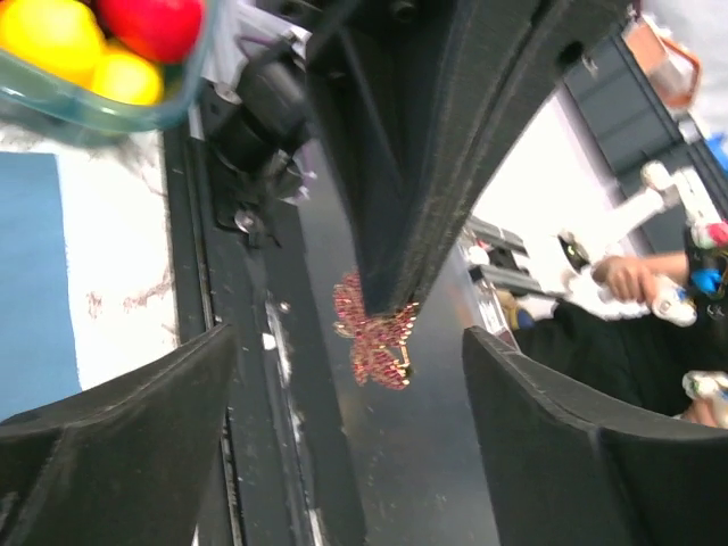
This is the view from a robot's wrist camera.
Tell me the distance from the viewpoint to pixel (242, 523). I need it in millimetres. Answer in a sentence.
The camera sees pixel (242, 523) at a depth of 345 millimetres.
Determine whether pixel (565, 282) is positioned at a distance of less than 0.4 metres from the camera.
No.
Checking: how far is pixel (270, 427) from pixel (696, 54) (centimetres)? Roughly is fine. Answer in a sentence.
The actual distance between pixel (270, 427) and pixel (696, 54) is close to 260 centimetres.
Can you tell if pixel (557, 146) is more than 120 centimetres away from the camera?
Yes.
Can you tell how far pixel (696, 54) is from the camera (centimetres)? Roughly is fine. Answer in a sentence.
Relative to the camera, pixel (696, 54) sits at a depth of 205 centimetres.
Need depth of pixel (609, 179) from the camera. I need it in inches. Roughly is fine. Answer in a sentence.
From the viewpoint of this photo, pixel (609, 179) is 81 inches away.
